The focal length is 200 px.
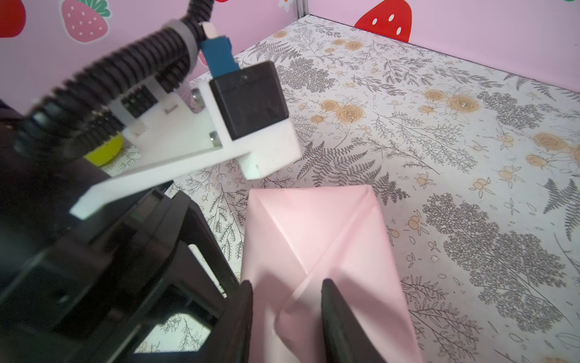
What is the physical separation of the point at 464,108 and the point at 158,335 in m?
0.496

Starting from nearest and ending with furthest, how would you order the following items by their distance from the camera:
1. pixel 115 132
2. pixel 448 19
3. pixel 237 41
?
pixel 115 132 < pixel 448 19 < pixel 237 41

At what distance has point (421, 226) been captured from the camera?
0.231 m

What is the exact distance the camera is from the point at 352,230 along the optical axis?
109 millimetres

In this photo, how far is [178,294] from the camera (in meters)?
0.077

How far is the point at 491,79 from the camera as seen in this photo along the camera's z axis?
1.114ft

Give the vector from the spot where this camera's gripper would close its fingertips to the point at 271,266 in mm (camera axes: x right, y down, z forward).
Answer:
(-7, -7, 10)

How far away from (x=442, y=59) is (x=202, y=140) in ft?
1.609

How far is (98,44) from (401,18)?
658 mm

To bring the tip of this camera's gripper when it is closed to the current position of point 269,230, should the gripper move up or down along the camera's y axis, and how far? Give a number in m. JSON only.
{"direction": "up", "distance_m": 0.022}

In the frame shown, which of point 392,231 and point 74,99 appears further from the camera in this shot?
point 392,231

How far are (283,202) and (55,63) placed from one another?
1.913ft

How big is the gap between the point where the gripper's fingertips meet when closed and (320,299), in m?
0.017

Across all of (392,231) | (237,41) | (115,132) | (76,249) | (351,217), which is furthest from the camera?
(237,41)

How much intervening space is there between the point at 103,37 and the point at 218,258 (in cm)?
55.0

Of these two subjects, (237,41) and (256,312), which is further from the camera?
(237,41)

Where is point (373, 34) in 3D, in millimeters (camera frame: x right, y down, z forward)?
(206, -314, 482)

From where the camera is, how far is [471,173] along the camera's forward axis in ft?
0.841

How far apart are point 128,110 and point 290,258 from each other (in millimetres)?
96

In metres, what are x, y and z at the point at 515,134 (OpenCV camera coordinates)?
(0.310, -0.053, 0.276)

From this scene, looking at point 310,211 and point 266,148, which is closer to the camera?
point 266,148

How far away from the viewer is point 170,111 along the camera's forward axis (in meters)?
0.089

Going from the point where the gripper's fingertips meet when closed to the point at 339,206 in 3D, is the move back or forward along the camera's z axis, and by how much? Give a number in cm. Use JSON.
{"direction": "forward", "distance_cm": 2.3}

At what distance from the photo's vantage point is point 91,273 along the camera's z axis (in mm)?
54

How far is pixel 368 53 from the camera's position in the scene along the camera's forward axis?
443 mm

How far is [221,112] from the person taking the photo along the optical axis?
86 mm

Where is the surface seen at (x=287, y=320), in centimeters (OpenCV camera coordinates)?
(0.0, 6.0, 9.0)
